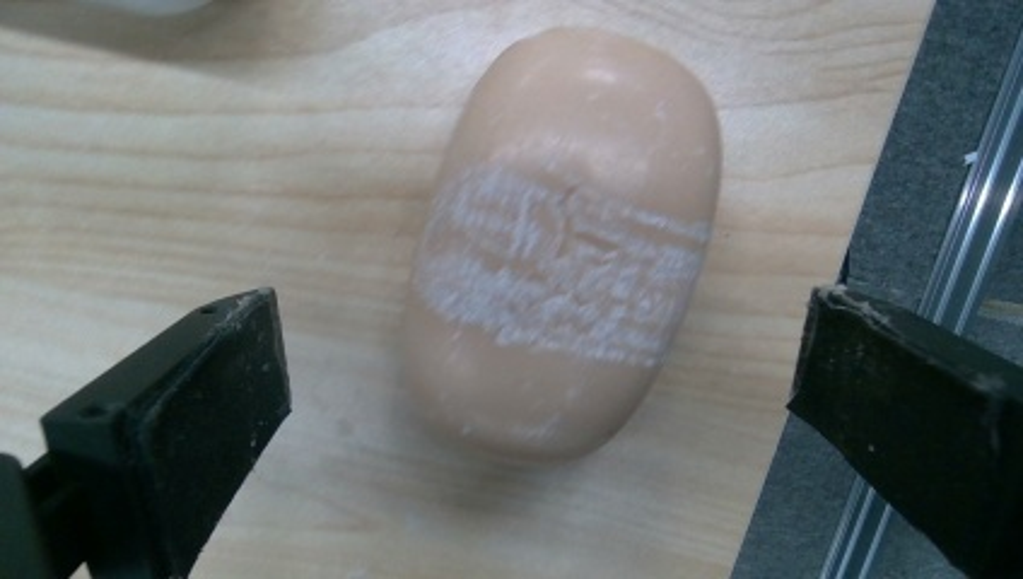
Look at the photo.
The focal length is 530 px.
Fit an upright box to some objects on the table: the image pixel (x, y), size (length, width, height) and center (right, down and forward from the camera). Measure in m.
beige soap bar: [558, 264], [0.085, 0.053, 0.027], [0.009, -0.009, 0.111] m

